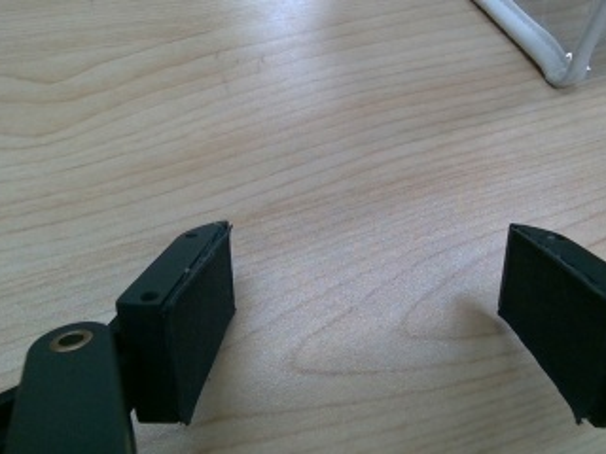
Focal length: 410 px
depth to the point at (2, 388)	4 inches
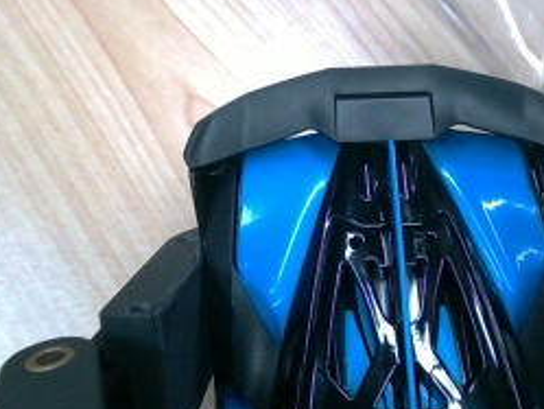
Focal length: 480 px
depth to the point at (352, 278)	3 inches
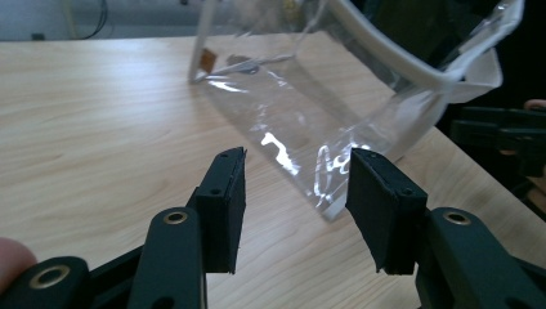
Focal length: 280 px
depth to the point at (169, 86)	14 inches
